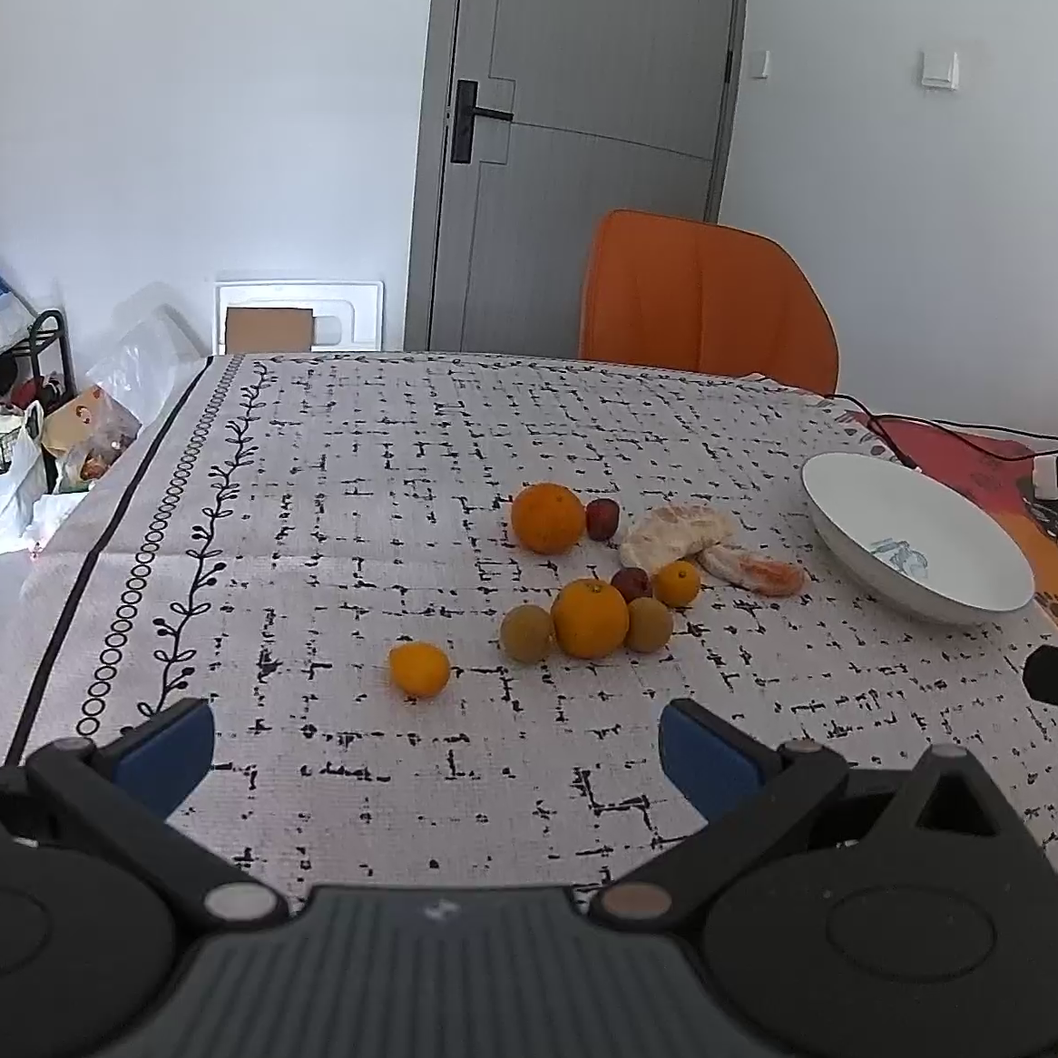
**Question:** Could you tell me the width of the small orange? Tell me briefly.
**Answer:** About 0.026 m, judging by the image.

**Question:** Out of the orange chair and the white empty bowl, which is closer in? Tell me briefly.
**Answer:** The white empty bowl.

